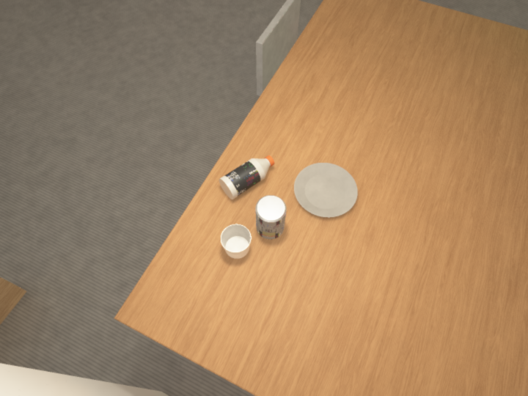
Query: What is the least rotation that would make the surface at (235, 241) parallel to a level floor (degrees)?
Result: Roughly 0 deg
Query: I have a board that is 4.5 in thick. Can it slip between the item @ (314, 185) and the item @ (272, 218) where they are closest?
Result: No
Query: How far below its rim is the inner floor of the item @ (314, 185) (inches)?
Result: Roughly 0.5 in
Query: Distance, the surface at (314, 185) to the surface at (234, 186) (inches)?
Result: Roughly 9.1 in
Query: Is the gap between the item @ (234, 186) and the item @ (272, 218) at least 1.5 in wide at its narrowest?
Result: Yes
